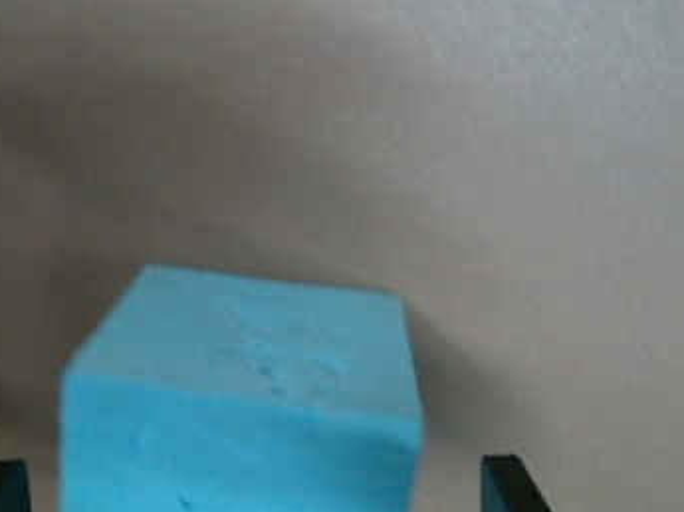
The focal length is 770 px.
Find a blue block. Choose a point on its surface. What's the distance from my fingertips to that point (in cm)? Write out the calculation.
Where the fingertips would meet: pixel (257, 467), depth ≈ 16.4 cm
Blue block: pixel (244, 411), depth ≈ 12.1 cm
Ahead = object depth - fingertip depth = 12.1 - 16.4 = -4.3 cm
Right of the fingertips ≈ 0.1 cm
Down from the fingertips ≈ -2.4 cm
Total distance = sqrt(ahead^2 + right^2 + down^2) = sqrt((-4.3)^2 + 0.1^2 + (-2.4)^2) = 4.9 cm
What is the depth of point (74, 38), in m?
0.169
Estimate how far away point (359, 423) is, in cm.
12.1
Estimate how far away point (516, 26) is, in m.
0.164
